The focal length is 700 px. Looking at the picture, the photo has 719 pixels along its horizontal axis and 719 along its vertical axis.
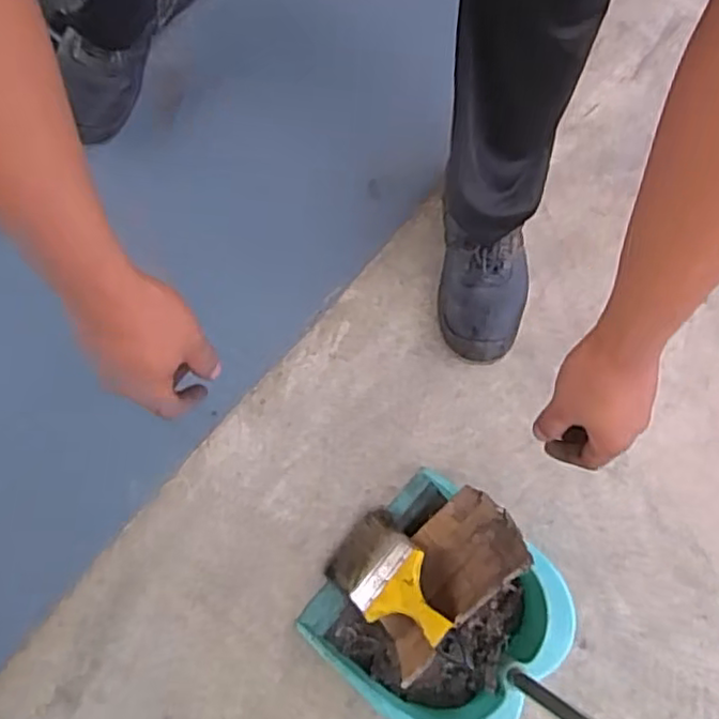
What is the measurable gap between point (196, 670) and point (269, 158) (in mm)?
709

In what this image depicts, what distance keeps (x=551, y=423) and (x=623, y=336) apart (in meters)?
0.107

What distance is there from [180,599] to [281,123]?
2.278 feet

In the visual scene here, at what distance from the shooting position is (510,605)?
828 millimetres

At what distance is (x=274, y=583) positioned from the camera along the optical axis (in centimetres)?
87.1

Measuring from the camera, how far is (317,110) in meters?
1.082

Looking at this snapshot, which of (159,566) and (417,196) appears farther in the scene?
(417,196)

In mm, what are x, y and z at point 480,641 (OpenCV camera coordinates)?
(140, 324, 805)

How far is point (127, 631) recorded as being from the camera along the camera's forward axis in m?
0.854

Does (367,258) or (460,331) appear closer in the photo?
(460,331)

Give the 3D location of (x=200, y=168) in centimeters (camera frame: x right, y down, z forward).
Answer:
(-23.2, -27.9, 102.1)

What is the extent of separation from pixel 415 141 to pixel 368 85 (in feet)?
0.418

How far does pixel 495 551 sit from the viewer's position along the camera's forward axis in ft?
2.612

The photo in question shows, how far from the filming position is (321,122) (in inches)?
42.31

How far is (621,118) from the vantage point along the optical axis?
3.452 ft

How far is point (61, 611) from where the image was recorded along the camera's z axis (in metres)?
0.859

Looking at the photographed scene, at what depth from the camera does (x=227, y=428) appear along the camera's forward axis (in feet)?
3.018

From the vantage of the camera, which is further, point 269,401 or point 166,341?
point 269,401

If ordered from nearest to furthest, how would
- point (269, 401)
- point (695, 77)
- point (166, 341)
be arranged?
point (695, 77) < point (166, 341) < point (269, 401)

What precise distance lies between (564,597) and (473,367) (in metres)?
0.314

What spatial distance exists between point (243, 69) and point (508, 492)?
0.740 meters

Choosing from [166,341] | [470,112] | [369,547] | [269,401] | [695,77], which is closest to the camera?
[695,77]

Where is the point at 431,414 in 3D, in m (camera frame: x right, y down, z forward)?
(0.096, 0.073, 0.928)
